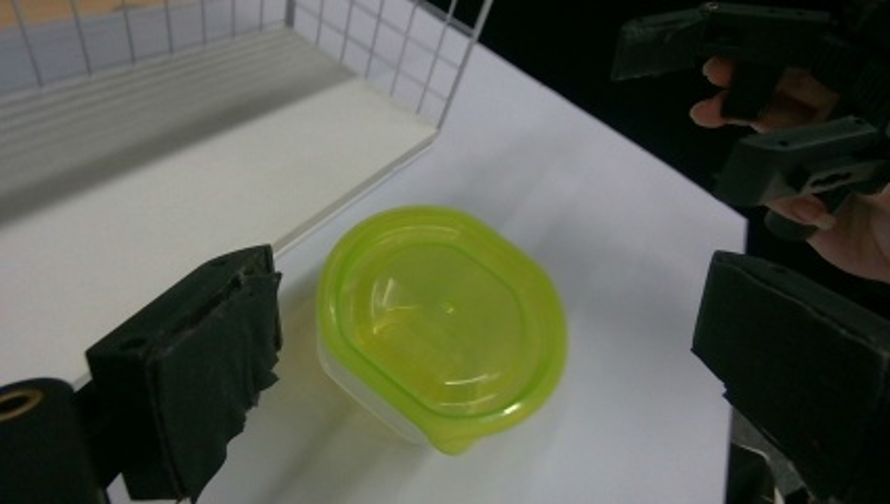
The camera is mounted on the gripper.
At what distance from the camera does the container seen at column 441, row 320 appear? Looks like 18.4 cm.
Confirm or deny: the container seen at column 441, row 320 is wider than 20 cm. no
